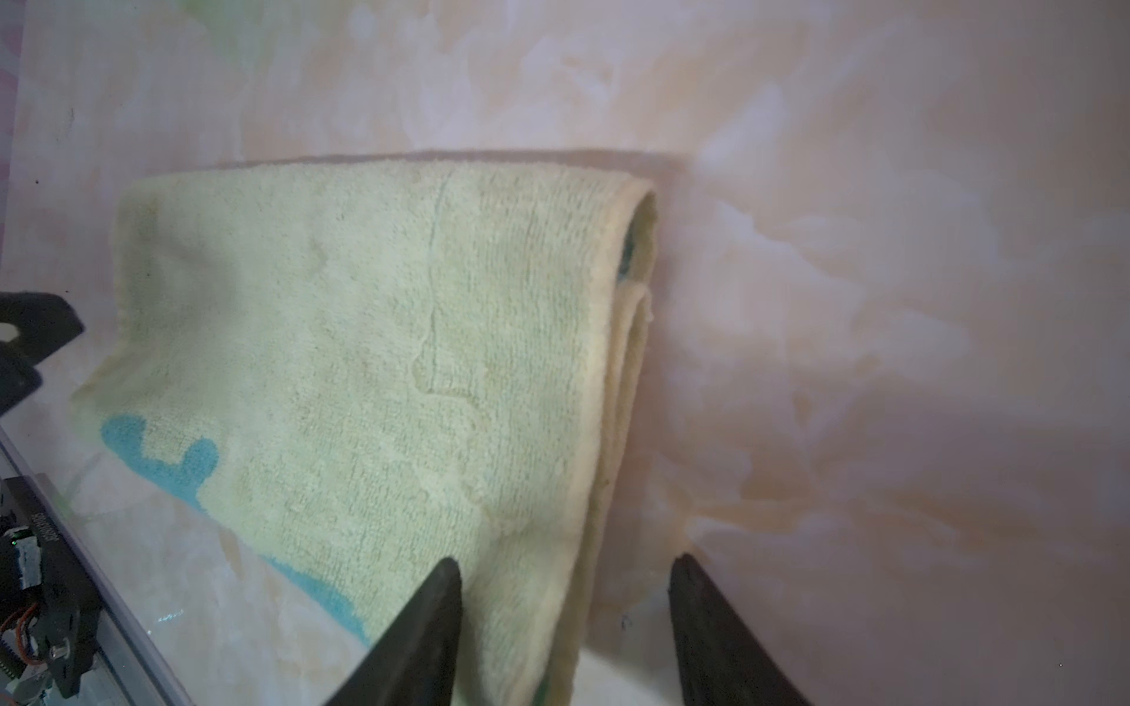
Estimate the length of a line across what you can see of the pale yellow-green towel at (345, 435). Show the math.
True size: about 12.8 cm
Edges: (311, 594), (406, 162)
Apparent size = sqrt((406 - 311)^2 + (594 - 162)^2) = 442 px
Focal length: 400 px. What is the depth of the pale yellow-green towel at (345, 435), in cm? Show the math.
Distance = focal length * true size / apparent size = 400 * 12.8 / 442 = 11.6 cm
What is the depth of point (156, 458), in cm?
16.7
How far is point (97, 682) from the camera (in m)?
0.255
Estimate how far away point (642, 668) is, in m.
0.102
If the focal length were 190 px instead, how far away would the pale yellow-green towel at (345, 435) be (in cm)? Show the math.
Distance = focal length * true size / apparent size = 190 * 12.8 / 442 = 5.5 cm
